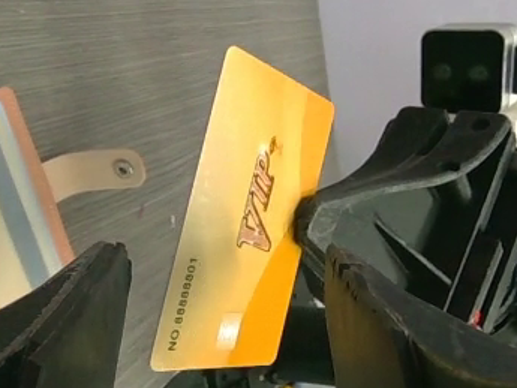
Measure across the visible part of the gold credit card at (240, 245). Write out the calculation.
True size ≈ 8.5 cm
Opposite edges: (211, 367), (282, 73)
Size in the image = √((282 - 211)² + (367 - 73)²) = 302 px
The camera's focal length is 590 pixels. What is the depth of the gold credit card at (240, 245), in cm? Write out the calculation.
Depth = focal length · true size / size in the image = 590 · 8.5 / 302 = 16.6 cm
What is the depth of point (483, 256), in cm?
22.8
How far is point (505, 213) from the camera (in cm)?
24.6
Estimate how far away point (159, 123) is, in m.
0.382
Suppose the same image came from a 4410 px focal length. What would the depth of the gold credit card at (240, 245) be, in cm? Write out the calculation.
Depth = focal length · true size / size in the image = 4410 · 8.5 / 302 = 124.1 cm
